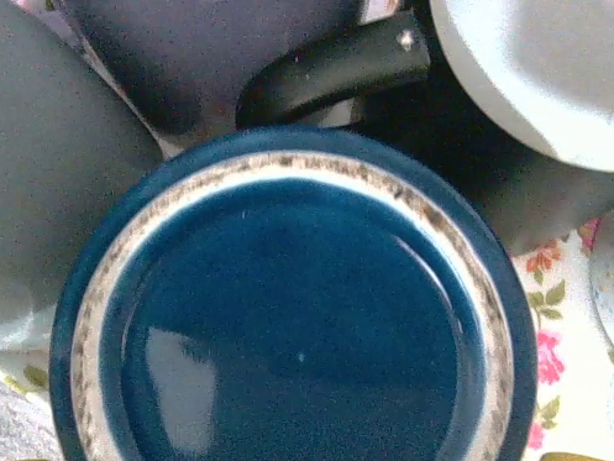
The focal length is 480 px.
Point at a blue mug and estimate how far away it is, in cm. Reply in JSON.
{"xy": [294, 361], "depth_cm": 7.8}
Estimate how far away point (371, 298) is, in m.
0.078
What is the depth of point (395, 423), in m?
0.077
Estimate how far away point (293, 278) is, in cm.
7.8
